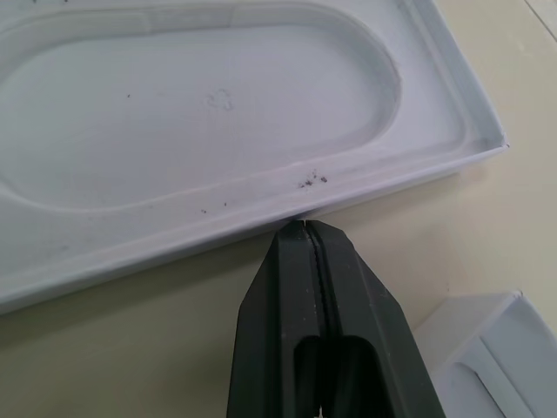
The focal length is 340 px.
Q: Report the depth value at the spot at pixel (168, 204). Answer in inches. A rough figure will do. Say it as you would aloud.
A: three inches
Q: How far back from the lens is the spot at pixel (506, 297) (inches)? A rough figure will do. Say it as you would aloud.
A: four inches
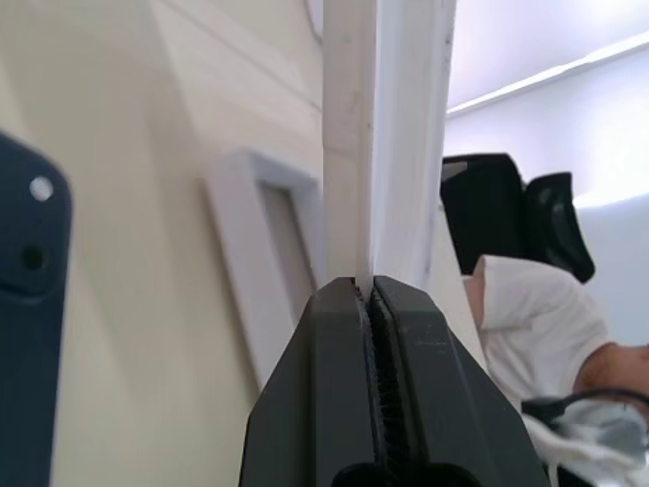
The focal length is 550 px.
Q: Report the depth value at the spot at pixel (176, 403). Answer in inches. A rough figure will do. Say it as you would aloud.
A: seven inches
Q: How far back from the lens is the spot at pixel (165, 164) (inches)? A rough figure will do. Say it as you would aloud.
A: eight inches
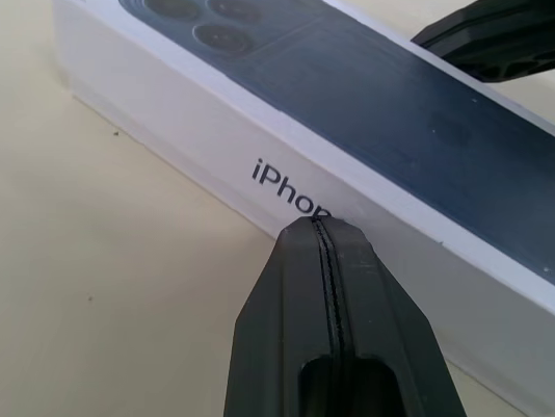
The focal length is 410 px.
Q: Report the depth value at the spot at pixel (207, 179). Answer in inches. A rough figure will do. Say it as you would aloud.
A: five inches
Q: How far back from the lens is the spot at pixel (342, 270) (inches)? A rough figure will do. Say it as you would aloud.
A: three inches
